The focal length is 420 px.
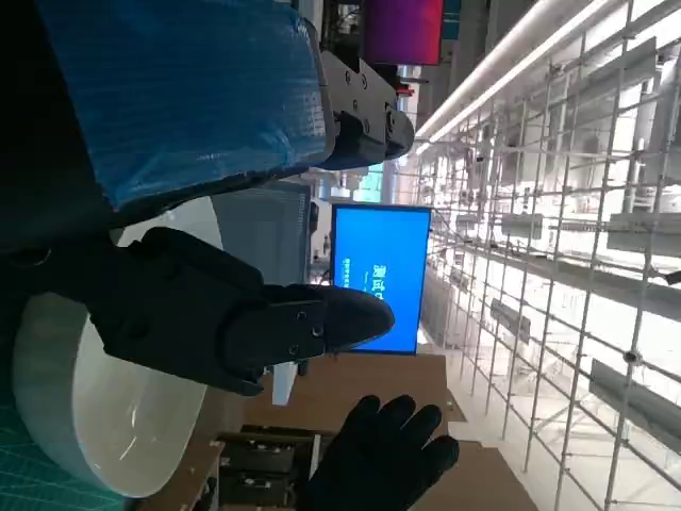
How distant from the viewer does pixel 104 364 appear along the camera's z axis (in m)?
0.296

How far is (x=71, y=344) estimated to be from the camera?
0.192 metres

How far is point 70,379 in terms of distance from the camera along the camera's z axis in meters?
0.192

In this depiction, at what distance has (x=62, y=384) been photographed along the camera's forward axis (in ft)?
0.630

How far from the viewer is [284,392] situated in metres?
1.298
